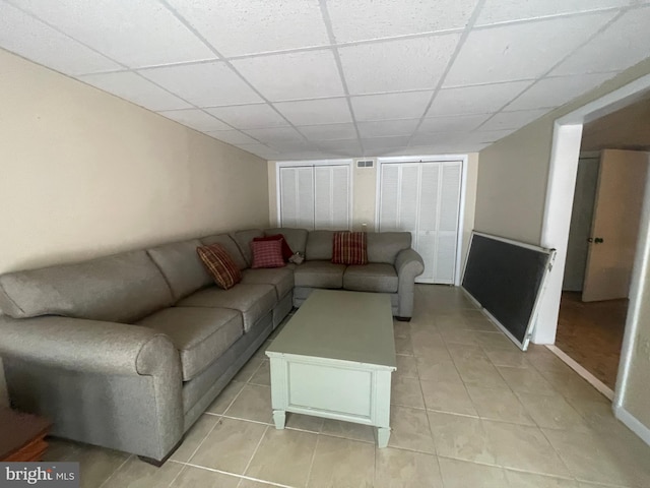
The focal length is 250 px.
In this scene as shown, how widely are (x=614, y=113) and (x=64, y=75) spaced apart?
13.5 ft

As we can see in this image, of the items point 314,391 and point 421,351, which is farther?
point 421,351

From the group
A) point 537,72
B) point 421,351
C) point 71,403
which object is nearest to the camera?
point 71,403

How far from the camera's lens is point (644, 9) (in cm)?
102

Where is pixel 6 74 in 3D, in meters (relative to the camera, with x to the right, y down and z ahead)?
(-1.63, -0.87, 1.29)

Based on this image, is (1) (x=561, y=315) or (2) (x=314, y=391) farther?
(1) (x=561, y=315)

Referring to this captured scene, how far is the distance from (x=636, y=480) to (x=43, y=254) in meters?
3.25

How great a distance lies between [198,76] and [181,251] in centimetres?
133

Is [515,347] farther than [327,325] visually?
Yes

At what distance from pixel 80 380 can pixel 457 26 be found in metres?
2.37

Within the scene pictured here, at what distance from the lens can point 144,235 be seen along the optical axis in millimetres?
2137

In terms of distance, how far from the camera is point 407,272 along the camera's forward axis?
268 cm

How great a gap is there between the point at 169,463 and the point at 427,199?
398cm

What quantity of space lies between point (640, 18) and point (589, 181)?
331 cm

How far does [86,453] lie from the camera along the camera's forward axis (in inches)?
49.9

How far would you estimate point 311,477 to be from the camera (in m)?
1.17

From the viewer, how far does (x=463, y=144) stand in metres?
3.26

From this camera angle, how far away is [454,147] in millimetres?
3416

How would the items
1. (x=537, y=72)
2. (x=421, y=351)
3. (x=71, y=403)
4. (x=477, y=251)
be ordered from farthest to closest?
(x=477, y=251), (x=421, y=351), (x=537, y=72), (x=71, y=403)

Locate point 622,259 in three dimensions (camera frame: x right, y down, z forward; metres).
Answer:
(3.80, 0.20, 3.22)

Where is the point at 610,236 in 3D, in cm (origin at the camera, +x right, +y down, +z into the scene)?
(361, -10, 318)

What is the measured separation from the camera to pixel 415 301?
3354 mm

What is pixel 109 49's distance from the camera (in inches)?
50.3
